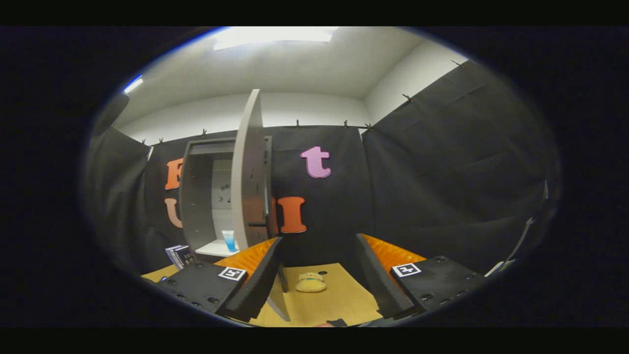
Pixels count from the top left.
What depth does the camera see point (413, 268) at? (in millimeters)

72 millimeters, roughly.

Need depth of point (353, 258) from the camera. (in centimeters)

Roughly 100 centimeters.

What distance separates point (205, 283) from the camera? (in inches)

It's roughly 2 inches from the lens.

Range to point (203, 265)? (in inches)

3 inches, roughly.

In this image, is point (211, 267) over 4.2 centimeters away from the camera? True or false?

True

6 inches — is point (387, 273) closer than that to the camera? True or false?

True

